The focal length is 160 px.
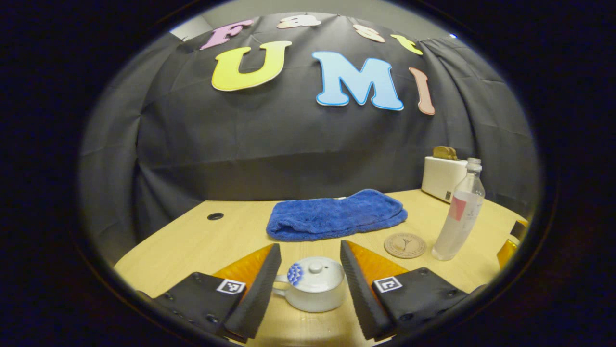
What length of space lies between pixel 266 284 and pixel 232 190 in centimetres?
55.2

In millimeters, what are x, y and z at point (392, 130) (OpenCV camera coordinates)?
(349, -223, 535)

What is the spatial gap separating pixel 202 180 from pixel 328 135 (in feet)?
1.773

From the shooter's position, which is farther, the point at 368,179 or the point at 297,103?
the point at 368,179

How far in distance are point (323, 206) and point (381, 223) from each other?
0.541ft

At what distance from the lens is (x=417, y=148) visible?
1.848ft

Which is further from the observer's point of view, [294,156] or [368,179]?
[368,179]

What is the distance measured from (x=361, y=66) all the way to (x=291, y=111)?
38.9 cm

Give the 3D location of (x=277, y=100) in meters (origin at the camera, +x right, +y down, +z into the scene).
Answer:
(-0.108, -0.318, 0.483)

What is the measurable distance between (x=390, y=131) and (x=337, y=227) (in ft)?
1.580

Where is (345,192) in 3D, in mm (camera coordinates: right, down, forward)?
(150, 64, 596)

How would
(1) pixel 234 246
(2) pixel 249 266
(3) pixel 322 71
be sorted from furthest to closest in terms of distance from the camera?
(3) pixel 322 71, (1) pixel 234 246, (2) pixel 249 266

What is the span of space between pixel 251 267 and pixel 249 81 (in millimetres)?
627

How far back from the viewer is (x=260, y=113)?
488 millimetres

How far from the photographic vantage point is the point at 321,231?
0.323 metres

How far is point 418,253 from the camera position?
0.679 ft

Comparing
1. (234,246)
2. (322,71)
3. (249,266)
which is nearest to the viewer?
(249,266)

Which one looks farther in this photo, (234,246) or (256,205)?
(256,205)

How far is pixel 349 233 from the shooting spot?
32.5 cm

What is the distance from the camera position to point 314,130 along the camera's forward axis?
52.2 centimetres

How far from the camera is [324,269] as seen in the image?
5.19 inches

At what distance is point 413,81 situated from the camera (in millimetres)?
472

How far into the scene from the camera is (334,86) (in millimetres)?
480
